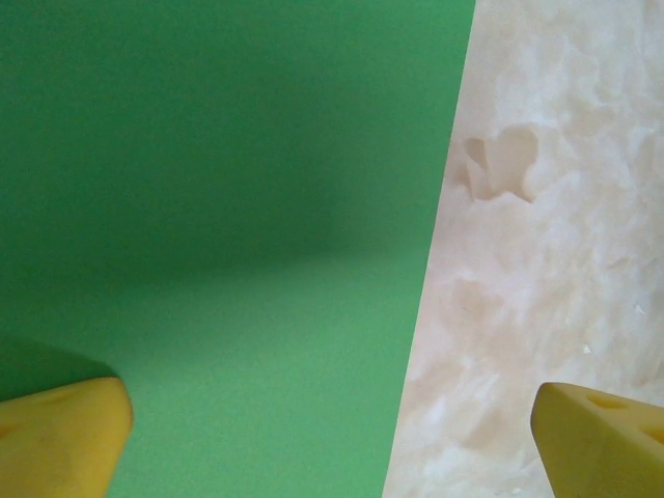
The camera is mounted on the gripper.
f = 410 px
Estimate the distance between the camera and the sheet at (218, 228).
about 9.5 centimetres
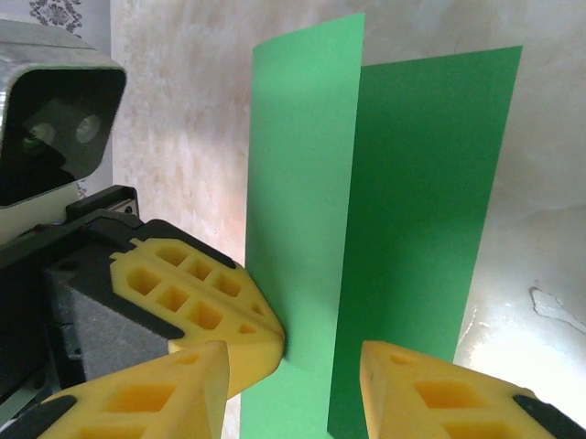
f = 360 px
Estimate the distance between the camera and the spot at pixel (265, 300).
about 13.7 centimetres
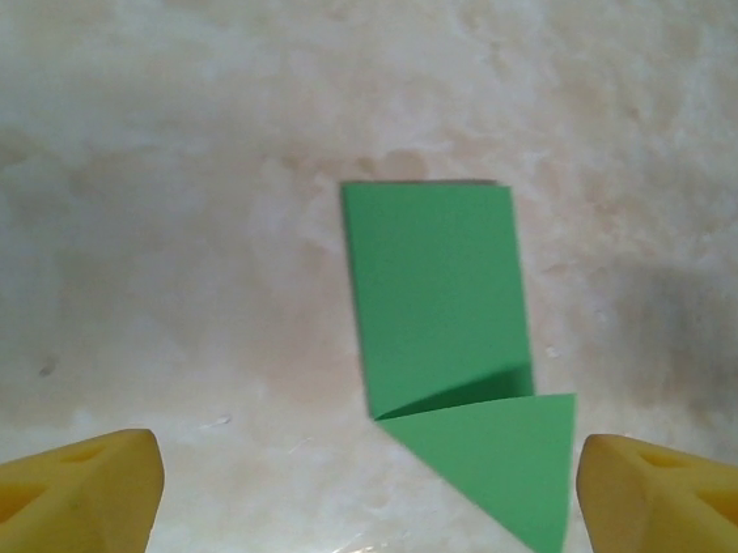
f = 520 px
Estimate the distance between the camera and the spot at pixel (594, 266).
about 30.9 centimetres
